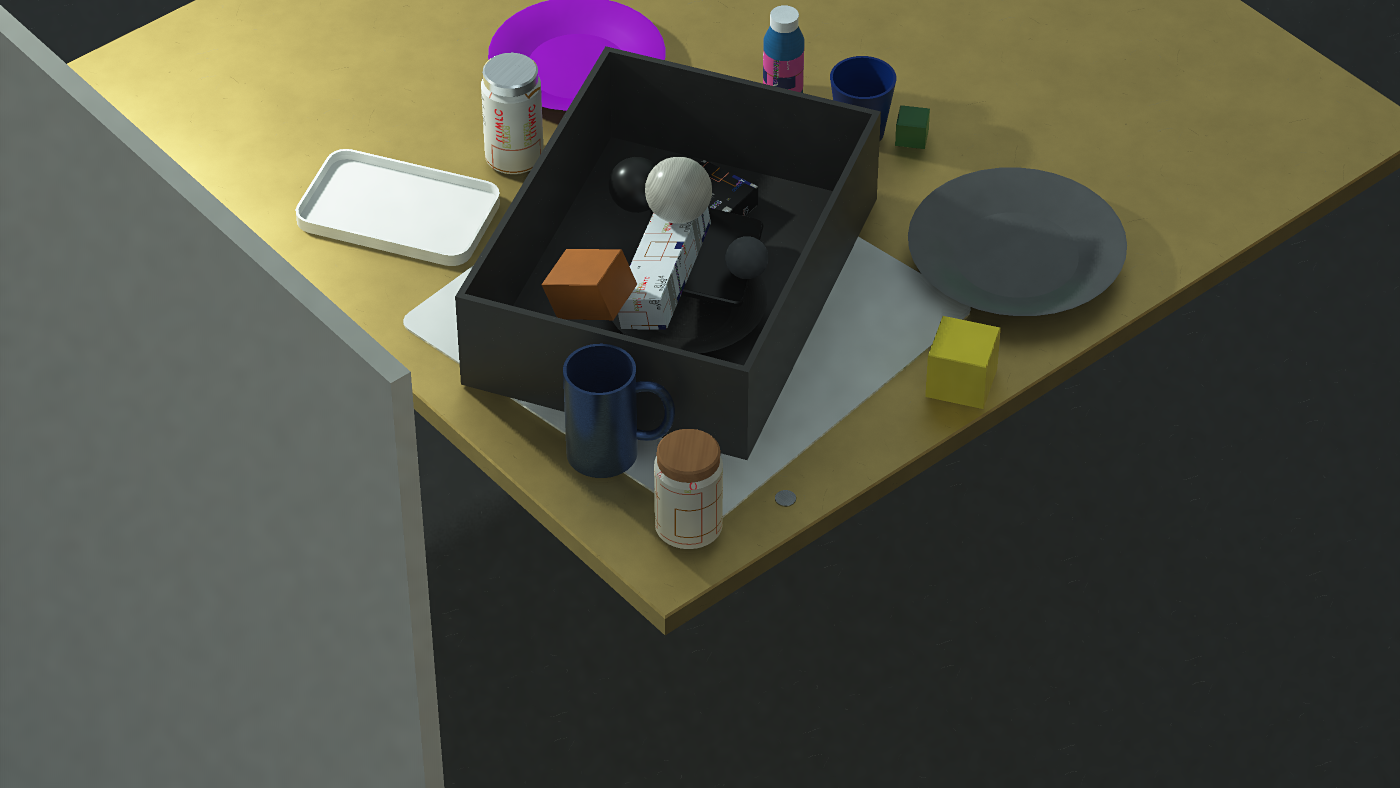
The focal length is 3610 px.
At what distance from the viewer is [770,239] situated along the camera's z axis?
12.169 feet

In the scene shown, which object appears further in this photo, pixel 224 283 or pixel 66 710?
pixel 66 710

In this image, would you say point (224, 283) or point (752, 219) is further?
point (752, 219)

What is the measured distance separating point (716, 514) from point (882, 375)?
28.1cm

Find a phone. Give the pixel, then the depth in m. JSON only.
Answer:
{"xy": [712, 260], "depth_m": 3.626}

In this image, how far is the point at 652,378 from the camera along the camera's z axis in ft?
11.353

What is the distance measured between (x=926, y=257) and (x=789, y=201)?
0.169m

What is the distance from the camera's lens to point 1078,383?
4.852m

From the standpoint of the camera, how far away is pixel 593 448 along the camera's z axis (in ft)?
11.310

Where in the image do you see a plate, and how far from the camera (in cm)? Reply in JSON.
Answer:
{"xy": [1017, 241], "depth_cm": 370.9}

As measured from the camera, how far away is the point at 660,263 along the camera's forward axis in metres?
3.555

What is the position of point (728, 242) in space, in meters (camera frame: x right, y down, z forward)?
(0.029, -0.153, 3.652)

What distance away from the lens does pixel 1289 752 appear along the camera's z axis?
4404 millimetres

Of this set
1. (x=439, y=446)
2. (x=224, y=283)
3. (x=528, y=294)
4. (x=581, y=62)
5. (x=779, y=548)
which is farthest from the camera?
(x=439, y=446)

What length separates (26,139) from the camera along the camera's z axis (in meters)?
3.245

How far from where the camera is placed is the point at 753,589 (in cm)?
459.2

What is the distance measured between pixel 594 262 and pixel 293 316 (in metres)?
0.590

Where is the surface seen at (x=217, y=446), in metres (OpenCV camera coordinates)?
(-0.431, 0.047, 3.232)

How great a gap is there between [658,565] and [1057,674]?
3.966 ft
